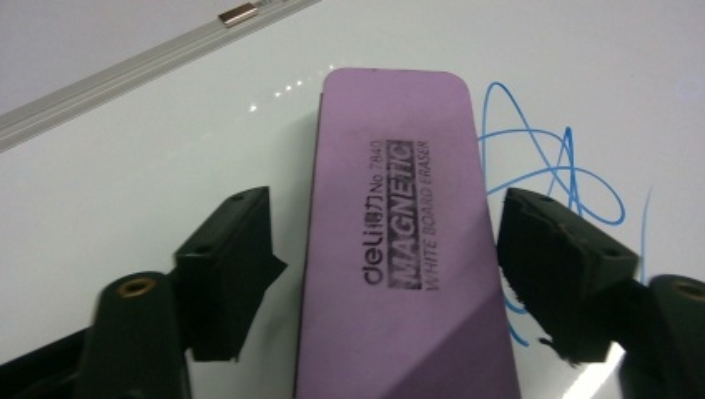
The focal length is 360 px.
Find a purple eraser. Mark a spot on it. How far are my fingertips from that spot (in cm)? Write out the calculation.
Where the fingertips would meet: pixel (383, 223), depth ~ 11.4 cm
Purple eraser: pixel (404, 326), depth ~ 7.4 cm
Ahead = object depth - fingertip depth = 7.4 - 11.4 = -4.0 cm
Right of the fingertips ~ 0.1 cm
Down from the fingertips ~ 1.8 cm
Distance = sqrt(ahead**2 + right**2 + down**2) = sqrt((-4.0)**2 + 0.1**2 + 1.8**2) = 4.4 cm
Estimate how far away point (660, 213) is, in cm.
13.5
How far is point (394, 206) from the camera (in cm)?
8.8
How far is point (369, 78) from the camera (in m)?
0.11
